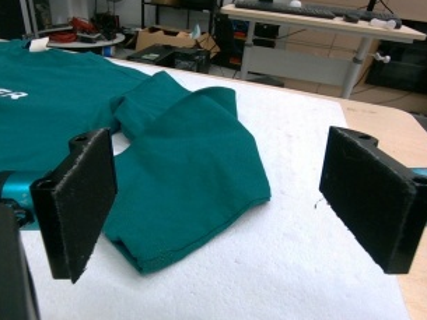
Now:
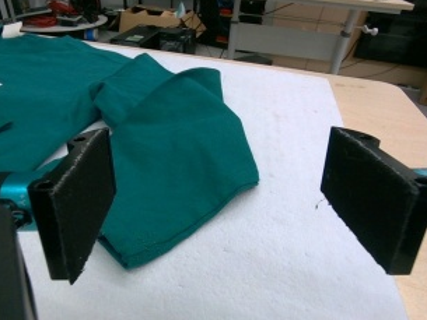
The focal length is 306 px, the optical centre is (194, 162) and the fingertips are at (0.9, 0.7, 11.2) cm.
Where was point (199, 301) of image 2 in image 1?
[210, 308]
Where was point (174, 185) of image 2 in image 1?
[188, 196]
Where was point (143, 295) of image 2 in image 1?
[156, 299]
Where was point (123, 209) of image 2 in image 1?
[139, 217]
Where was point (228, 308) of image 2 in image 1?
[238, 317]
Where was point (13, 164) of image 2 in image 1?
[35, 169]
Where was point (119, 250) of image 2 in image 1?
[135, 255]
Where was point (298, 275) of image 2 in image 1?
[307, 290]
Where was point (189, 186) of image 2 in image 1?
[203, 198]
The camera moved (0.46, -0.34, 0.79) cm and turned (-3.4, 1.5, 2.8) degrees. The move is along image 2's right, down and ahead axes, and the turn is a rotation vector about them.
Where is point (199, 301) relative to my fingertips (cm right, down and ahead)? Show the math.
In image 1: (210, 308)
Lens distortion: small
Corrected for the turn = (210, 308) rotated by (3.4, -1.5, -2.8) degrees = (208, 285)
Parallax in y = 285 - 301 = -16 px
Pixels from centre = 285 - 162 = 123 px
Depth = (focal length × move down - pixels from centre × move ahead) / parallax = (306 × (-0.34) - 123 × 0.79) / (-16) = (-104.04 - 97.17) / (-16) = -201.21 / (-16) = 12.6 cm
Right of the camera = (x - centre x) × depth / focal length = (199 - 194) × 12.6 / 306 = 0.2 cm
Down from the camera = (y - centre y) × depth / focal length = (301 - 162) × 12.6 / 306 = 5.7 cm
From the fingertips = (right, down, depth) - fingertips = (0.2, 5.7, 12.6) - (0.9, 0.7, 11.2) = (-0.7, 5.0, 1.4) cm
Is that point where the fingertips would close? no
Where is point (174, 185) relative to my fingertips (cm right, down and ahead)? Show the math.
In image 1: (188, 196)
Lens distortion: small
Corrected for the turn = (188, 196) rotated by (3.4, -1.5, -2.8) degrees = (181, 178)
Parallax in x = 181 - 174 = 7 px, too small to triangulate
Estimated depth ≈ 19.0 cm
Right of the camera = (x - centre x) × depth / focal length = (174 - 194) × 19.0 / 306 = -1.2 cm
Down from the camera = (y - centre y) × depth / focal length = (185 - 162) × 19.0 / 306 = 1.4 cm
From the fingertips = (right, down, depth) - fingertips = (-1.2, 1.4, 19.0) - (0.9, 0.7, 11.2) = (-2.1, 0.7, 7.8) cm
Is that point where the fingertips would close? no
